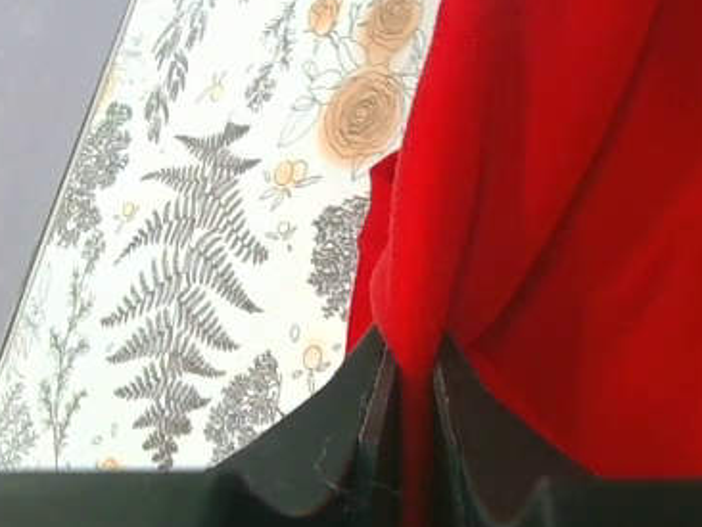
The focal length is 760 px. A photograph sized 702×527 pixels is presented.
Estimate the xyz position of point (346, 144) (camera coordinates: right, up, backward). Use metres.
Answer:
(-0.001, 0.048, -0.304)

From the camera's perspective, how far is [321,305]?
11.56 inches

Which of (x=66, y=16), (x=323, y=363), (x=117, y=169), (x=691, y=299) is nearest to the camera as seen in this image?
(x=691, y=299)

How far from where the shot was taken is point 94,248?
38.8cm

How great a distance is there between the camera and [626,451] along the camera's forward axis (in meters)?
0.16

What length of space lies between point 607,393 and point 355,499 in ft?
0.34

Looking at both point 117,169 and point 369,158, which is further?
point 117,169

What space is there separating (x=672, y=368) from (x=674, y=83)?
6.7 cm

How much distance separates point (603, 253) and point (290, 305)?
15.8cm

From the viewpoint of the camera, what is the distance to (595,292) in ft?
0.55

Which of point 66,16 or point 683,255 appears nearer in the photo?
point 683,255

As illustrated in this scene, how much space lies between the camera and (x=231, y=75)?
0.36 meters

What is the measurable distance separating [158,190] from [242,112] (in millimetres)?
59

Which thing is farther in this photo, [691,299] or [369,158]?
[369,158]

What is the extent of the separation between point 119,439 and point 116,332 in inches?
1.97

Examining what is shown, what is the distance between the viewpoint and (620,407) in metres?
0.16

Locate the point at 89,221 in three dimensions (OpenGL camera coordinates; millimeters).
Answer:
(-133, 22, -396)

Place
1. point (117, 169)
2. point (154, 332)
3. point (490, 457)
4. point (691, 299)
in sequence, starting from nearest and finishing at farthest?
1. point (490, 457)
2. point (691, 299)
3. point (154, 332)
4. point (117, 169)

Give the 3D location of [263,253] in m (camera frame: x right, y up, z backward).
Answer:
(-0.036, 0.004, -0.318)

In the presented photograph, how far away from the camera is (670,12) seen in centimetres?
17.2

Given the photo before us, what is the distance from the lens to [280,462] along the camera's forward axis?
0.08m

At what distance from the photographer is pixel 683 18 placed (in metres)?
0.17

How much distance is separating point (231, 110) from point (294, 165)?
0.175ft
